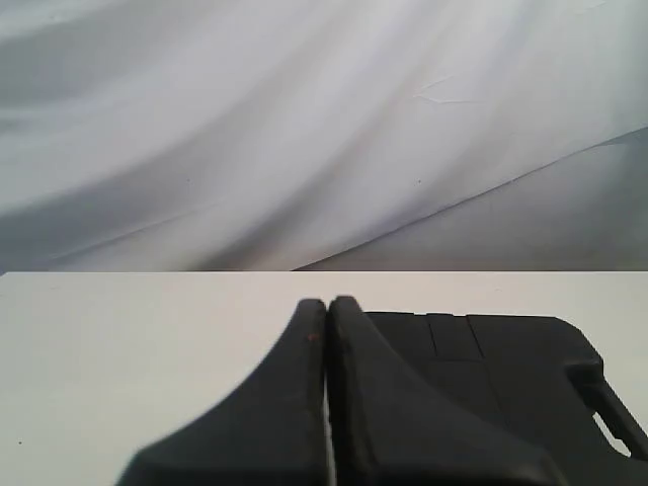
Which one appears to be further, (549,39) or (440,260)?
(440,260)

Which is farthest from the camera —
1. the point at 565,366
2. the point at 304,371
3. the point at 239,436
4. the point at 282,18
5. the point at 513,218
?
the point at 513,218

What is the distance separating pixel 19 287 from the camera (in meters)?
0.678

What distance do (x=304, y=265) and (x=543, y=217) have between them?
0.478 meters

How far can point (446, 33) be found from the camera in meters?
0.875

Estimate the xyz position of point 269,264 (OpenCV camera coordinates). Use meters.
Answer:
(-0.107, 0.090, 1.013)

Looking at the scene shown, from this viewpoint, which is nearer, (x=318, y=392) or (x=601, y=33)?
(x=318, y=392)

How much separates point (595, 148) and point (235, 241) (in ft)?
2.324

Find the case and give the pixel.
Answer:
[506,365]

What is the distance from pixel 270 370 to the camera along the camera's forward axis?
8.3 centimetres

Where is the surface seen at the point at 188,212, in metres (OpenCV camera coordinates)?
(-0.261, -0.016, 0.977)

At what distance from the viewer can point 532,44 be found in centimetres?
88.4

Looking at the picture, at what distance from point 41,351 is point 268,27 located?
619mm

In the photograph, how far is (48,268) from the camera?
1021 millimetres

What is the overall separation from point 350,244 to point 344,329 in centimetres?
90.5

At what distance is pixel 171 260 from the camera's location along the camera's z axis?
1008 mm

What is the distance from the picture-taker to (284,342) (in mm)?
92

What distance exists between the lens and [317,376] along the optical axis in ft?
0.272
